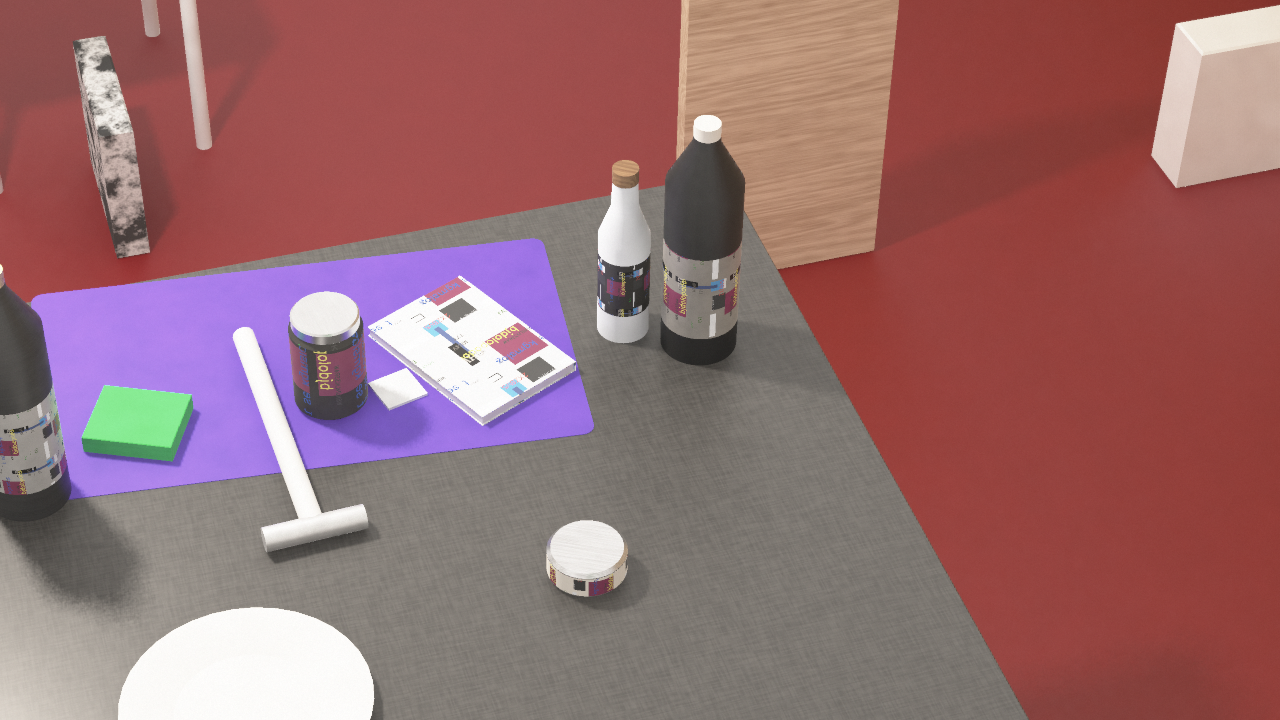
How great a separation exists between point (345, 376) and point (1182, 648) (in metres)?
1.563

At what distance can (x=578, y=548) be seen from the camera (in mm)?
2713

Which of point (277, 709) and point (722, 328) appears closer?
point (277, 709)

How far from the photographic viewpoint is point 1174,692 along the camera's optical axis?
149.54 inches

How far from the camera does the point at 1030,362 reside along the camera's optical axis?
4.333 meters

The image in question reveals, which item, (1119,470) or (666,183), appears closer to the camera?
(666,183)

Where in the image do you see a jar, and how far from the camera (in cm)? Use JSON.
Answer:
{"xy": [328, 356], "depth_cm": 283.1}

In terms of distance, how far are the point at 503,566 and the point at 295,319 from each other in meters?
0.361

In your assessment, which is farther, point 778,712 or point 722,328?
point 722,328

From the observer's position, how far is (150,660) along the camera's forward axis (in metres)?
2.614

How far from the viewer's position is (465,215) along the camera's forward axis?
459.7 cm

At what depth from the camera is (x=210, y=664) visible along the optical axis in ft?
8.615

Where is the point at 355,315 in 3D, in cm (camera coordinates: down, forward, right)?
(-4.8, 284.1, -31.0)

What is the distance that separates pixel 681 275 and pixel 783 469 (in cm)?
24.5

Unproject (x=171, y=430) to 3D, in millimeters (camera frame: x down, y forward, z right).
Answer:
(77, 2853, -513)

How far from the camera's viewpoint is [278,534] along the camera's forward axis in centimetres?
273.4

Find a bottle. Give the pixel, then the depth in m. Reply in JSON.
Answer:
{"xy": [702, 249], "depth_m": 2.869}

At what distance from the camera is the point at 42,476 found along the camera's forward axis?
108.01 inches

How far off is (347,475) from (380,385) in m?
0.144
